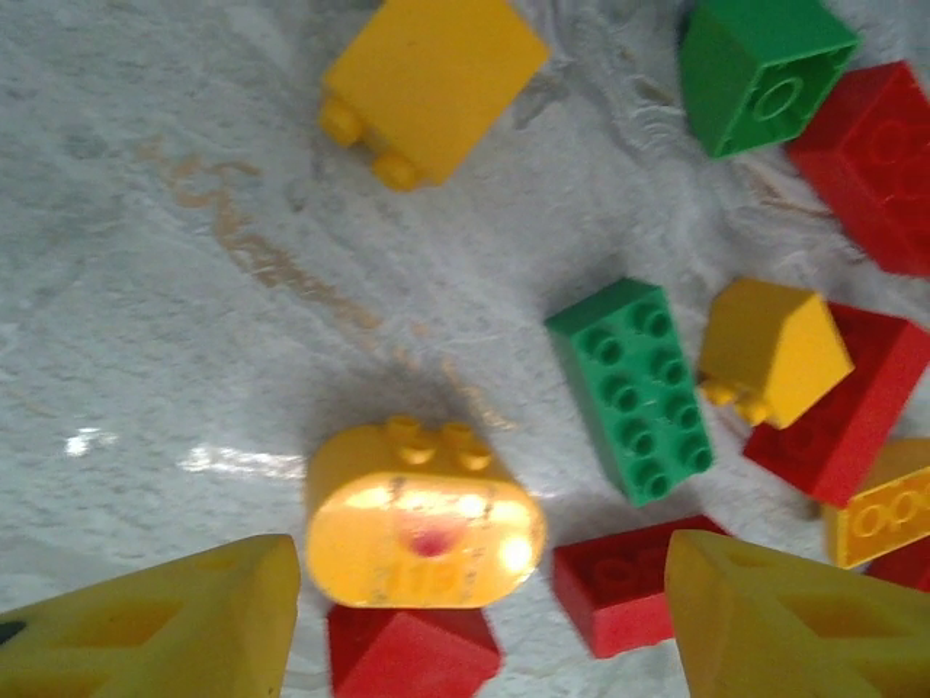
[request] Project the fingertip-to-long green brick at pixel [632, 386] vector onto the approach axis: how long is it, in m?
[reply] 0.073 metres.
[request] right of the claw: the long green brick at pixel [632, 386]?
[reply] Yes.
